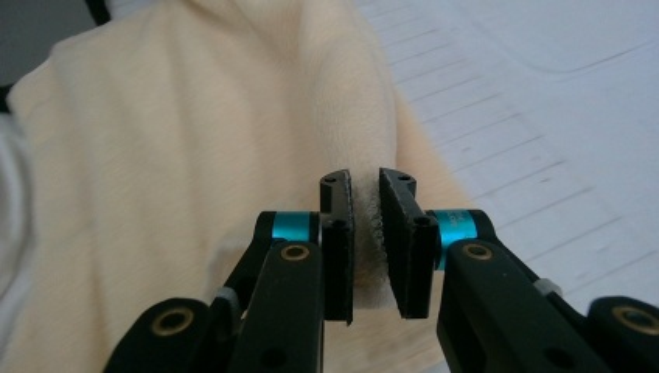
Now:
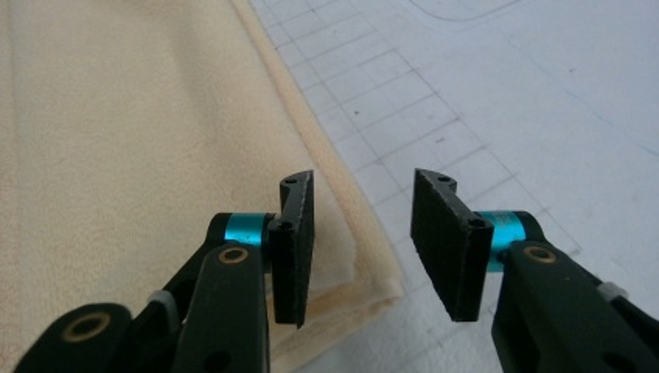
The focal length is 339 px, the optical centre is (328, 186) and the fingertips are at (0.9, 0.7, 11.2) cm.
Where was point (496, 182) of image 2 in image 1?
[602, 222]
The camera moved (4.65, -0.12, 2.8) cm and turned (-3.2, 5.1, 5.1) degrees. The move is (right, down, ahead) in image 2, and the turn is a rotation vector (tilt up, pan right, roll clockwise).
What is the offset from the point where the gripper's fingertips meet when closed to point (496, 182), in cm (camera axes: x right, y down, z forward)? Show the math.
In image 1: (602, 222)
Lens distortion: small
Corrected for the turn = (602, 222) rotated by (3.2, -5.1, -5.1) degrees = (556, 180)
Disparity in x = 556 - 496 = 60 px
Pixels from centre = 556 - 328 = 228 px
Depth = (focal length × move right - pixels from centre × move ahead) / disparity = (339 × 4.65 - 228 × 2.8) / 60 = (1576.35 - 638.4) / 60 = 937.95 / 60 = 15.6 cm
Right of the camera = (x - centre x) × depth / focal length = (496 - 328) × 15.6 / 339 = 7.7 cm
Down from the camera = (y - centre y) × depth / focal length = (182 - 186) × 15.6 / 339 = -0.2 cm
From the fingertips = (right, down, depth) - fingertips = (7.7, -0.2, 15.6) - (0.9, 0.7, 11.2) = (6.8, -0.9, 4.4) cm
Is that point where the fingertips would close? no
